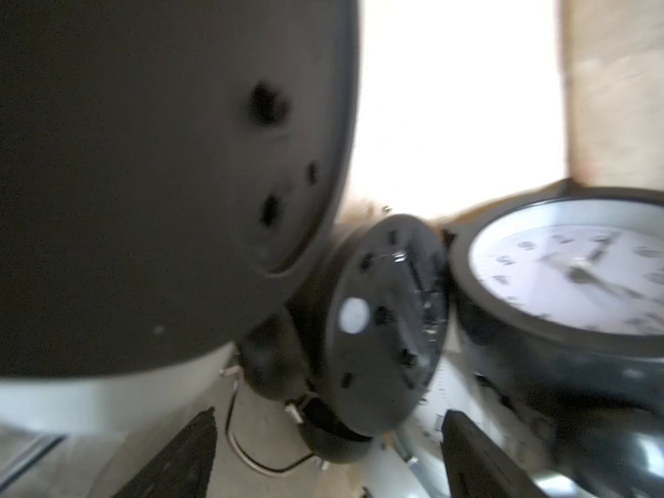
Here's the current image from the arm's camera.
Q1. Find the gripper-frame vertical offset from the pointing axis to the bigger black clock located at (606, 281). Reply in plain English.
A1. The up/down move of the end effector in its own frame that lines it up with the bigger black clock located at (606, 281) is 1.1 inches up.

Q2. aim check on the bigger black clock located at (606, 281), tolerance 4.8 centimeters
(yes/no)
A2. No.

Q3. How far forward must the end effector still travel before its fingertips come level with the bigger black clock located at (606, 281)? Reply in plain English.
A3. The approach depth from the fingertips to the bigger black clock located at (606, 281) is about 1.6 inches.

